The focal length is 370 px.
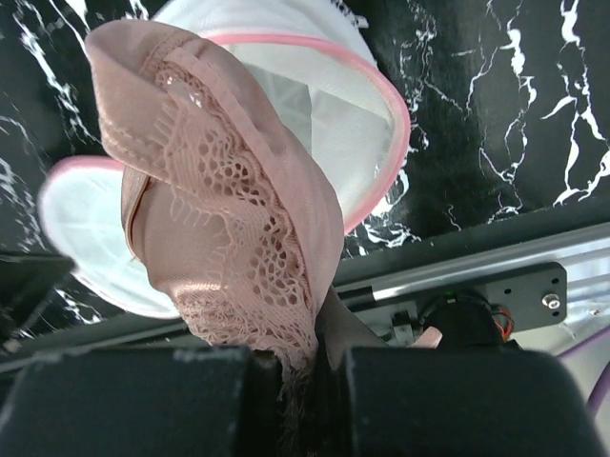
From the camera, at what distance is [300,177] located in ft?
0.317

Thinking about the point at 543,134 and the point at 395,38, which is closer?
the point at 395,38

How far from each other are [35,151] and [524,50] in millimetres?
376

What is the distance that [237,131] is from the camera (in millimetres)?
85

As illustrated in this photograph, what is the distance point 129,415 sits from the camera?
3.0cm

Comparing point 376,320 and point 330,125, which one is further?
point 376,320

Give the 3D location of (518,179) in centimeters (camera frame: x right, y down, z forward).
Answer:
(16.6, -4.2, 29.2)

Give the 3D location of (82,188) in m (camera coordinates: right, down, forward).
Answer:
(-0.185, -0.036, 0.303)

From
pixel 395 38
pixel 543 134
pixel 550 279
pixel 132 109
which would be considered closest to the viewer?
pixel 132 109

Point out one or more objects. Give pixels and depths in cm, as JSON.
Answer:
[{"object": "bag", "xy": [353, 105], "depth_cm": 25.0}, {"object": "bra", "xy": [238, 191], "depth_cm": 8.5}]

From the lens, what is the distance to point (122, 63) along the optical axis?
81 millimetres

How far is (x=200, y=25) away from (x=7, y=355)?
428 mm

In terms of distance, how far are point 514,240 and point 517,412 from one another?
33.8 centimetres

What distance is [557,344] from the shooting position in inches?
14.43

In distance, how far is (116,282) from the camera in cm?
34.7

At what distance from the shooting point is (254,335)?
0.269 feet

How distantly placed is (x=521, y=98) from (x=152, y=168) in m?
0.271

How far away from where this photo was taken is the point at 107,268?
342 millimetres
